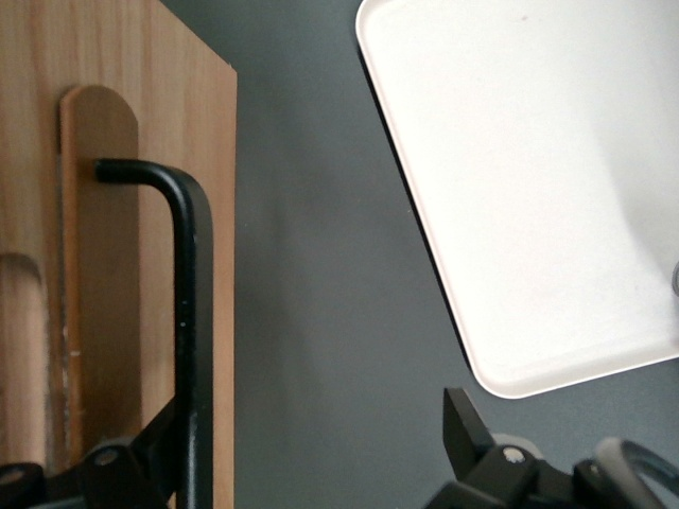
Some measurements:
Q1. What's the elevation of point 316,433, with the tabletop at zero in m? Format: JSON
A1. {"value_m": 0.000}

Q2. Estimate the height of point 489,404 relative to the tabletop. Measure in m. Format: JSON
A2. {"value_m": 0.000}

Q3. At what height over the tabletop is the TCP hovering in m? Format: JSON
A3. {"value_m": 0.239}

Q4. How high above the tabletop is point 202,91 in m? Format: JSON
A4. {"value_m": 0.195}

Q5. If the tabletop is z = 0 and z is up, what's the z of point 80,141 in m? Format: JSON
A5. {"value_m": 0.276}

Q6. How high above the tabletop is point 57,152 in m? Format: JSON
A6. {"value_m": 0.280}

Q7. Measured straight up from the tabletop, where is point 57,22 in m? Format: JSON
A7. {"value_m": 0.275}

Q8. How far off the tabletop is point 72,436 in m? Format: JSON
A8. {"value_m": 0.286}

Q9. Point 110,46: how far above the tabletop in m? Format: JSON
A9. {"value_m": 0.256}

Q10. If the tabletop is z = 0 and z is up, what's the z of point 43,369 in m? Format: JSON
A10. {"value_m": 0.288}

